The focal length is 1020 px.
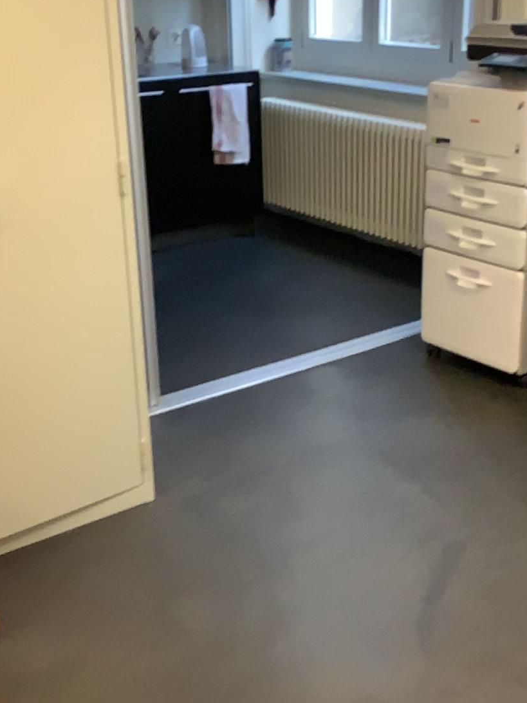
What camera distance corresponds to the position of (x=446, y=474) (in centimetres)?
308

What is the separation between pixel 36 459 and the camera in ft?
8.93

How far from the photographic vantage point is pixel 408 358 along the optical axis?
3959 mm

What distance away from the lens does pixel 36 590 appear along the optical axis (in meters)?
2.58

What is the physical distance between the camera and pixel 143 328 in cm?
287

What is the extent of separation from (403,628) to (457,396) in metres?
1.37

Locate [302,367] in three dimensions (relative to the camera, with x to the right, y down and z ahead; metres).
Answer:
(0.15, 0.06, 3.88)

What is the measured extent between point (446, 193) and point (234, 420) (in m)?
1.15

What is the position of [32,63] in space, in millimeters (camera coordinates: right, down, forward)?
(-539, -672, 2404)

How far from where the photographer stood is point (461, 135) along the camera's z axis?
360cm

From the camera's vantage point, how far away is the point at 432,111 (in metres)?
3.71

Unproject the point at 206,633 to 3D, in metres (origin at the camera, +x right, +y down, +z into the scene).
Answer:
(-0.13, 0.65, 2.38)

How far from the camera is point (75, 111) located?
251 centimetres

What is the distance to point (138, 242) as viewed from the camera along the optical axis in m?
2.78
